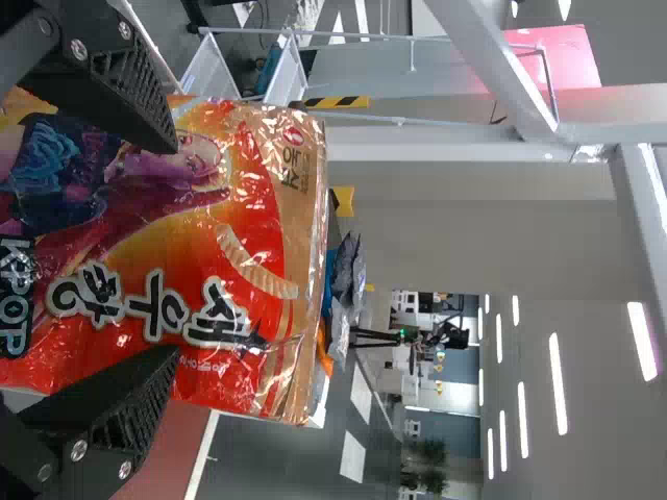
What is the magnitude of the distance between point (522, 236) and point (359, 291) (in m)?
0.736

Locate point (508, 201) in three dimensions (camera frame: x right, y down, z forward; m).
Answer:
(0.639, -0.174, 1.541)

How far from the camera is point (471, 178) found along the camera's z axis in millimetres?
1580

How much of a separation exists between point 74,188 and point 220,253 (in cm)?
6.5

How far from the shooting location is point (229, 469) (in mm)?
2333

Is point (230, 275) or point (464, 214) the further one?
point (464, 214)

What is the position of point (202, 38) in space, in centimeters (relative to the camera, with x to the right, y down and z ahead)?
(-68.2, -106.1, 205.5)

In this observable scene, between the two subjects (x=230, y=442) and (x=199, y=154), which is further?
(x=230, y=442)

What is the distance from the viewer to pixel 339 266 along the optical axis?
4.368ft

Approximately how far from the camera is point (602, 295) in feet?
6.395

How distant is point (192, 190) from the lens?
18.1 cm

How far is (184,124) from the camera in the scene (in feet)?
0.606

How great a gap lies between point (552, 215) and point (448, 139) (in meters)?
1.523

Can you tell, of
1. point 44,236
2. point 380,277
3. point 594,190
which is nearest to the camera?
point 44,236

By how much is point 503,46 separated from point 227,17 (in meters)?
2.506

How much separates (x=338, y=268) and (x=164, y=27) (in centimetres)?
137.1

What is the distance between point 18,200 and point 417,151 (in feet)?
0.655

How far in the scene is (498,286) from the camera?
2052 millimetres

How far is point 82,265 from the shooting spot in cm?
17.3

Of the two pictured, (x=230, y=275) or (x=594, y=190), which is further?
(x=594, y=190)

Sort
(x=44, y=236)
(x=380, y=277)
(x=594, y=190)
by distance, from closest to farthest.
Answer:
(x=44, y=236), (x=594, y=190), (x=380, y=277)

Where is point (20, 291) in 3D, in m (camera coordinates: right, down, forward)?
(-0.132, 0.018, 0.170)

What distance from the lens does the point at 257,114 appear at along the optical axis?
0.644 feet
